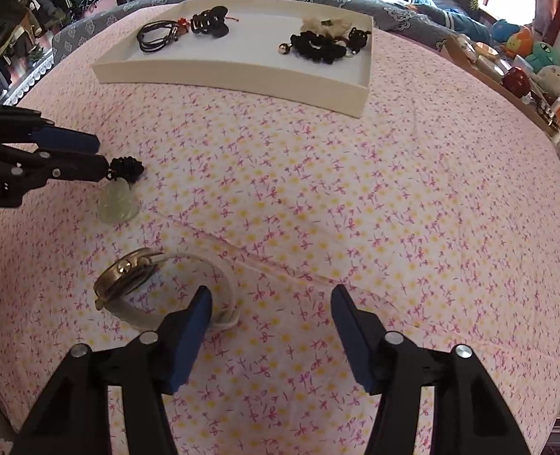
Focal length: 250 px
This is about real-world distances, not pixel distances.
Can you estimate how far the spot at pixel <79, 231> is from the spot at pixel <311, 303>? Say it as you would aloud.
seven inches
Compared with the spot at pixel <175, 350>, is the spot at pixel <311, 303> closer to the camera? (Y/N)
N
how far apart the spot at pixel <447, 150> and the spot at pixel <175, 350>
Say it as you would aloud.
ten inches
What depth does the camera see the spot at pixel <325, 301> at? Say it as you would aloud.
six inches
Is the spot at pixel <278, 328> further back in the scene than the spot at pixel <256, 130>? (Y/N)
N
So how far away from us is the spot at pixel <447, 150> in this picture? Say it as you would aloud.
eight inches
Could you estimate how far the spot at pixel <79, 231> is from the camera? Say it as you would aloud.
six inches
